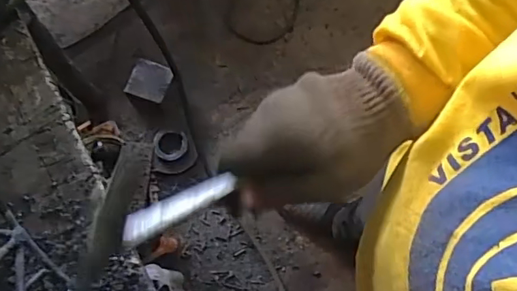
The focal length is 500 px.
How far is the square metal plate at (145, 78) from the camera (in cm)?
125.0
